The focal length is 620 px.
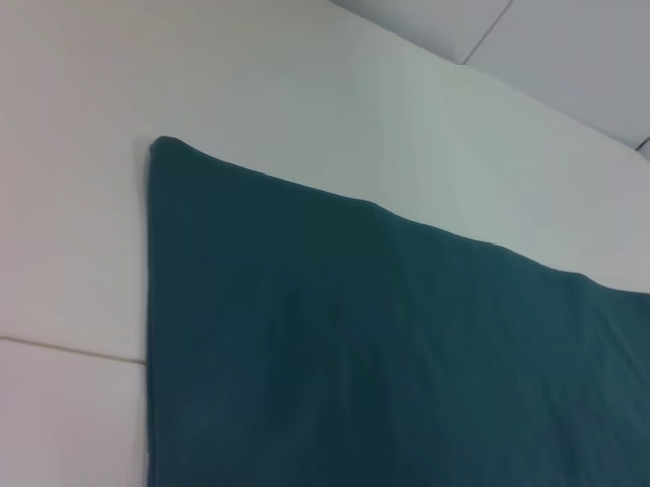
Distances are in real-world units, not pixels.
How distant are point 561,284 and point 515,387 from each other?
17.3 cm

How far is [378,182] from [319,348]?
213 mm

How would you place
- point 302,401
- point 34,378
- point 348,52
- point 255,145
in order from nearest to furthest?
1. point 34,378
2. point 302,401
3. point 255,145
4. point 348,52

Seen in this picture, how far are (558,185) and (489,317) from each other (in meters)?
0.329

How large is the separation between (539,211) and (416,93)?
19.2 centimetres

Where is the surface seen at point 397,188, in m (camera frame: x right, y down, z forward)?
(0.070, -0.053, 0.547)

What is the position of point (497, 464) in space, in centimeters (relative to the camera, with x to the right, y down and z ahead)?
(10.9, 13.3, 38.1)

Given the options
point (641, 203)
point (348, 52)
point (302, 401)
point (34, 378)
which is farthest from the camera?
point (641, 203)

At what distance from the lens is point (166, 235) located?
367 millimetres

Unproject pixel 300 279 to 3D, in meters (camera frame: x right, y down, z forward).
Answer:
(-0.012, 0.021, 0.400)

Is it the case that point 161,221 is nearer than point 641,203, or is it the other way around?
point 161,221

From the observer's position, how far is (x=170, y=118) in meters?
0.447

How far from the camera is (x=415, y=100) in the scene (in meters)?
0.700

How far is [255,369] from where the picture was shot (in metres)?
0.334

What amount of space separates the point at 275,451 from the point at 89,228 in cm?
15.8

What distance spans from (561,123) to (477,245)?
1.501 feet

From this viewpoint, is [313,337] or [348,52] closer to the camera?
[313,337]

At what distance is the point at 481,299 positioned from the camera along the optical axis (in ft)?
1.624

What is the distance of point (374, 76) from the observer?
2.250 ft

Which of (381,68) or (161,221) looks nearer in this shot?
(161,221)

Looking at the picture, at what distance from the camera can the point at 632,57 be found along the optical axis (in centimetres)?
88.1

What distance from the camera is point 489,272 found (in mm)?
528

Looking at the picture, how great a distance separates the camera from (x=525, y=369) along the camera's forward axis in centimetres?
46.2
